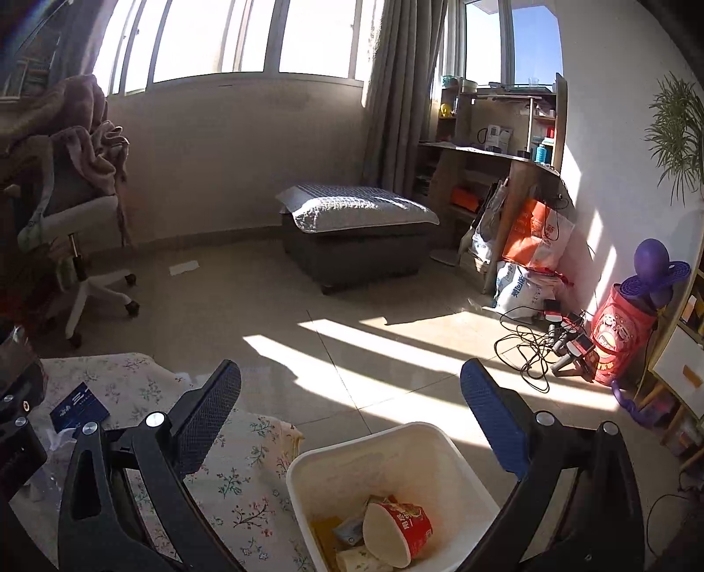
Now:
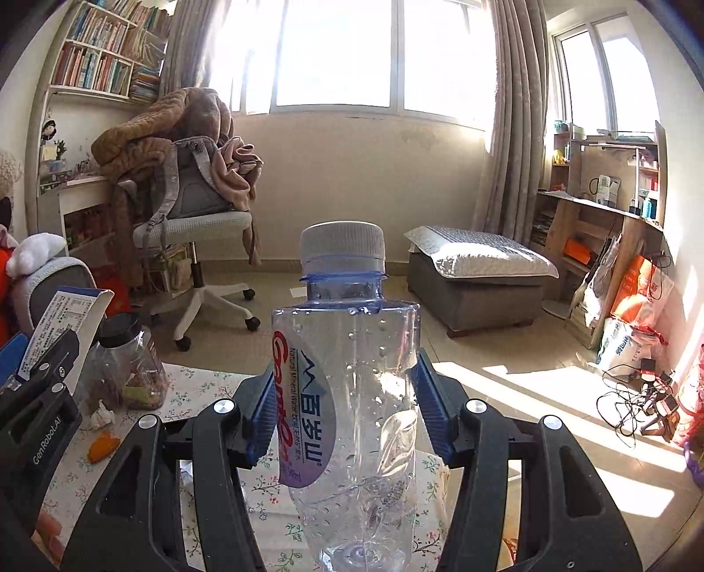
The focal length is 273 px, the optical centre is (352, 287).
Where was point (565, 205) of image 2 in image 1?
[449, 154]
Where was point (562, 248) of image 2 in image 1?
[448, 197]
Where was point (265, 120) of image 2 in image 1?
[142, 98]
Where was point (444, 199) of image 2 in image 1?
[319, 158]
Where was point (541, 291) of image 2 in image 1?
[424, 240]
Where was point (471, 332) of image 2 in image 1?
[346, 287]
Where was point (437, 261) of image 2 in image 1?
[297, 217]
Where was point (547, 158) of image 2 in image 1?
[433, 112]
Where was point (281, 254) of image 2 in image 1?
[161, 233]
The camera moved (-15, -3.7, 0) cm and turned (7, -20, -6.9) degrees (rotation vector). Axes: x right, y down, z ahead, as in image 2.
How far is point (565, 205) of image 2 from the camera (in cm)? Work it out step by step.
Match in image 1: (449, 154)
Lens distortion: too large to triangulate
Depth ≈ 122.3 cm
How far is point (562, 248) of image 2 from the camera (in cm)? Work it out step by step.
Match in image 1: (448, 197)
Lens distortion: too large to triangulate
Depth ≈ 132.8 cm
